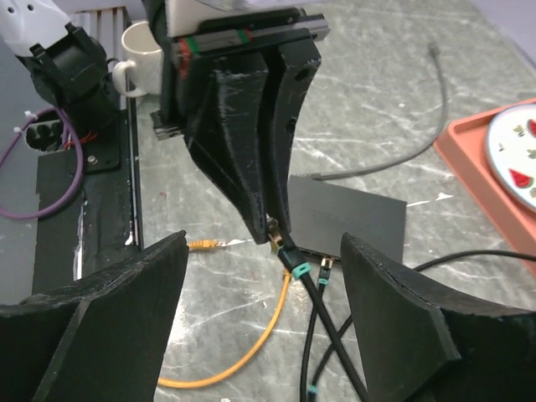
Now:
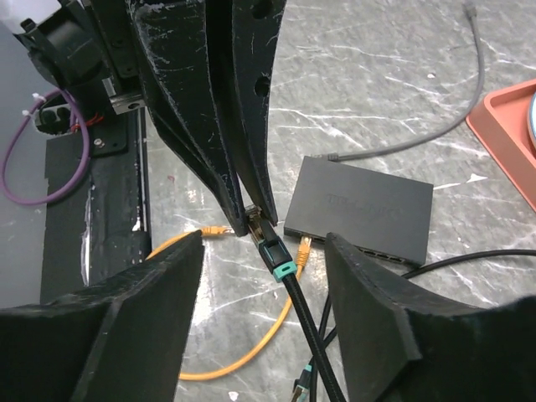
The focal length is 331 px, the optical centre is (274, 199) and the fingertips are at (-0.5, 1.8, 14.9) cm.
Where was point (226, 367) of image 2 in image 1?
[218, 374]
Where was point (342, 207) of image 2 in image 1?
[325, 222]
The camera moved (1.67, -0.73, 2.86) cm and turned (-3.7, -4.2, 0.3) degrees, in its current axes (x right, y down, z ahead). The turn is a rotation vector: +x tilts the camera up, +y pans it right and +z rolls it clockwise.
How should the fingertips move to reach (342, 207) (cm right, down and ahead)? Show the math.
Match in image 1: (325, 222)
Lens distortion: small
Corrected for the turn = (325, 222) rotated by (3.7, 4.2, -0.3) degrees = (350, 200)
Shift in x = 350 - 342 = 8 px, too small to triangulate
Depth ~ 38.3 cm
Right of the camera = (x - centre x) * depth / focal length = (342 - 274) * 38.3 / 331 = 7.9 cm
Down from the camera = (y - centre y) * depth / focal length = (207 - 199) * 38.3 / 331 = 0.9 cm
From the fingertips = (right, down, depth) - fingertips = (7.9, 0.9, 38.3) - (-0.5, 1.8, 14.9) = (8.4, -0.9, 23.4) cm
Between the fingers? no
